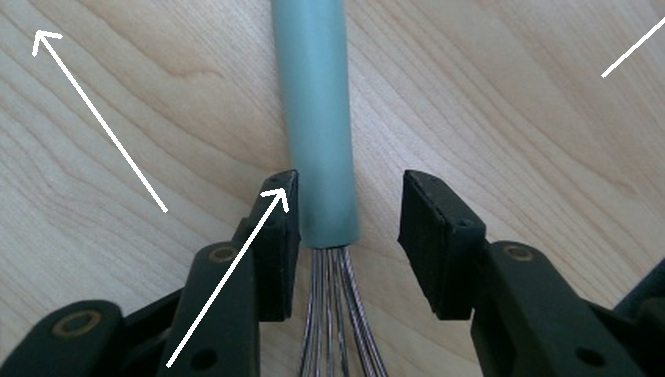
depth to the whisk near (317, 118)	97mm
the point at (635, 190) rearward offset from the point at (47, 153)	31mm
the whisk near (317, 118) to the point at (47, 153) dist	107mm
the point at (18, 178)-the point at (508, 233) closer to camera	The point at (18, 178)
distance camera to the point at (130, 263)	134mm
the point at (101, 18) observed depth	124mm
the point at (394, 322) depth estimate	149mm
